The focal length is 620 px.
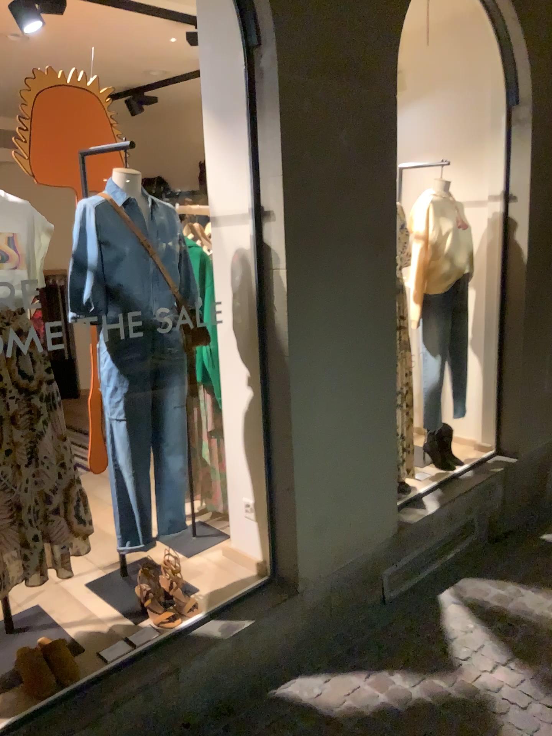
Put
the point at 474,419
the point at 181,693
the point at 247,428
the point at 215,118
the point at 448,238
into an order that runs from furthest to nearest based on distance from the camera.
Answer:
the point at 474,419, the point at 448,238, the point at 247,428, the point at 215,118, the point at 181,693

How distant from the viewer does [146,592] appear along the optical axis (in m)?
2.36

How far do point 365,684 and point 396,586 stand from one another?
0.73 metres

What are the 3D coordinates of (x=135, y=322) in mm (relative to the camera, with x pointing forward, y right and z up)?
(2088, -474, 129)

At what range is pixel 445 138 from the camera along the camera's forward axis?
3793 mm

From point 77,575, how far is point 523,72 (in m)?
3.38

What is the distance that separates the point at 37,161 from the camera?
2395mm

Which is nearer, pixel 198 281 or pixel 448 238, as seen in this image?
pixel 198 281

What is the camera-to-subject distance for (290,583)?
248 cm

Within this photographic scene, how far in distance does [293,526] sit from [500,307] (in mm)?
1984

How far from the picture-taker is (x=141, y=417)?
220cm

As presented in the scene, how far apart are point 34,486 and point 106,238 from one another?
0.82m

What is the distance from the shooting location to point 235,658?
228 cm

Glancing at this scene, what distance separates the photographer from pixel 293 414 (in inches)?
92.6

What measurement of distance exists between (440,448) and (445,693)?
1644 millimetres

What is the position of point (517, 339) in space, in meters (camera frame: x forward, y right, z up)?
(3.61, 1.42, 0.12)

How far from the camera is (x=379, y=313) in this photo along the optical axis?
2.64 meters

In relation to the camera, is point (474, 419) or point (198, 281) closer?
point (198, 281)

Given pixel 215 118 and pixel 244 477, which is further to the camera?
pixel 244 477

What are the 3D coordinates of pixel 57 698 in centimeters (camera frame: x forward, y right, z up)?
(191, -68, -105)

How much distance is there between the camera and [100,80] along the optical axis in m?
3.73

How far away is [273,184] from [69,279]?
0.77 m

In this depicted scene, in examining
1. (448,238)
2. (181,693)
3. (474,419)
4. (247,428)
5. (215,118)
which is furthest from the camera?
(474,419)
